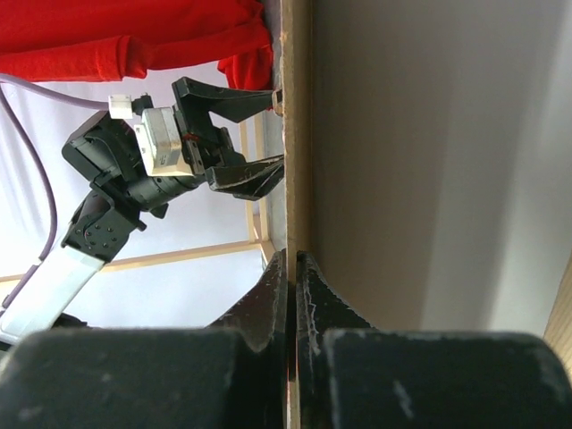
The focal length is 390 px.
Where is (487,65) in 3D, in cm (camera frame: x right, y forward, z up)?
(8.5, 15.9, 6.3)

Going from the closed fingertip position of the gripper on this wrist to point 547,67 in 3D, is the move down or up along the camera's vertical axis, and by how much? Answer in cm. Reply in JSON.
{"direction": "up", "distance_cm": 6.9}

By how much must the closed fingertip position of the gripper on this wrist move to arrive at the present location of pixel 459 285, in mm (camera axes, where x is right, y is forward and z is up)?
(86, 45, -19)

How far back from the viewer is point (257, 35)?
55.0cm

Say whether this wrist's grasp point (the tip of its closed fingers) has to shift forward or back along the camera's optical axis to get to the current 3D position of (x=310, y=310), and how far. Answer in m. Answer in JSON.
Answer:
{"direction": "back", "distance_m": 0.062}

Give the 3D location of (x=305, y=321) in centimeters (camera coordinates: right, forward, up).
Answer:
(0.4, 8.3, -2.3)

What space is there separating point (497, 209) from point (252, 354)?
156 mm

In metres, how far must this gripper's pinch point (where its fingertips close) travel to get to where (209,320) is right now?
0.923

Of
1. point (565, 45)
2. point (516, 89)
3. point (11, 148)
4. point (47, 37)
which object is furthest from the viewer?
point (11, 148)

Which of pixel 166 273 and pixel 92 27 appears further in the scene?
pixel 166 273

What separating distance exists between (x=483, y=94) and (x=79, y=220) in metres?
0.418

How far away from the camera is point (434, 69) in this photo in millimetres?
194

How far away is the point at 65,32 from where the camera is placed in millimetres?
482

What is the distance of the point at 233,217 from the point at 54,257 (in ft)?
1.623

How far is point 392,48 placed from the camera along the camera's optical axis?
0.228m

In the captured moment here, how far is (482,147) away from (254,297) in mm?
129

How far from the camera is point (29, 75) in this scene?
456 mm

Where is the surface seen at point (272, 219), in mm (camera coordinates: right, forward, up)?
(-27, 762, -10)

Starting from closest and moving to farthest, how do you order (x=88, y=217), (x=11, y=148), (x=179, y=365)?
1. (x=179, y=365)
2. (x=88, y=217)
3. (x=11, y=148)

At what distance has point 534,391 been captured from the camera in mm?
30

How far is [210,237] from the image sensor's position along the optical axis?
0.931m

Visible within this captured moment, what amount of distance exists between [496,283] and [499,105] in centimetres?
7.7

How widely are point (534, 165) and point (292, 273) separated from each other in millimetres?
102

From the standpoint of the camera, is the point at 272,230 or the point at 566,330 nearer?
the point at 566,330

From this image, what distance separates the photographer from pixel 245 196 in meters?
0.435

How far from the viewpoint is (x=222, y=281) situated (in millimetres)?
982

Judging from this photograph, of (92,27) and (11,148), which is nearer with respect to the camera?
(92,27)
